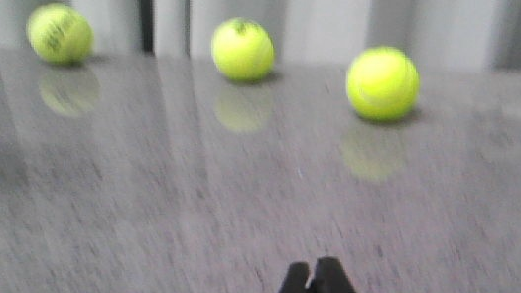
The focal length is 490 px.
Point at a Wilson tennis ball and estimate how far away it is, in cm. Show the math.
Location: (383, 80)
Opposite edges: (346, 83), (419, 83)
Size in the image = 419 - 346 = 73 px
Real size ≈ 6.5 cm
Distance from the camera = focal length × real size / size in the image = 490 × 6.5 / 73 = 43.6 cm
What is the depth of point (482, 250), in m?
0.279
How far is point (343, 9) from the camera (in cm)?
61.2
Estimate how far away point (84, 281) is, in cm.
24.0
